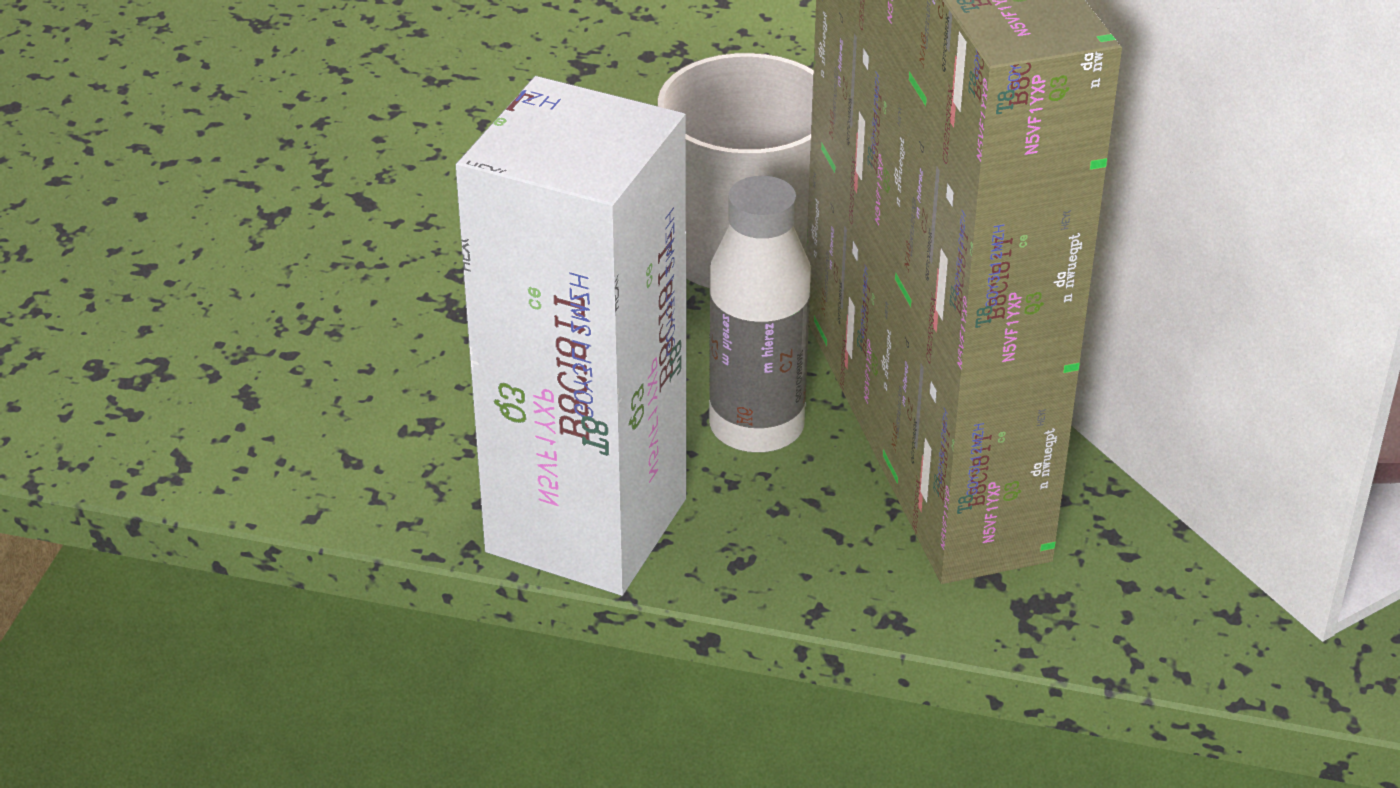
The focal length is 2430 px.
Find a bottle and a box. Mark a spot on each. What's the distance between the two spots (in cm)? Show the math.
Bottle: at (759, 320), depth ≈ 110.3 cm
Box: at (577, 328), depth ≈ 99.1 cm
Offset across the image ≈ 7.7 cm
Depth offset = 110.3 − 99.1 = 11.2 cm
Straight-line distance = √(offset across the image² + depth offset²) = √(7.7² + 11.2²) = 13.6 cm
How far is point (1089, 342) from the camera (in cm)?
113.2
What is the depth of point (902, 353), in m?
1.081
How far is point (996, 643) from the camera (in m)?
1.060
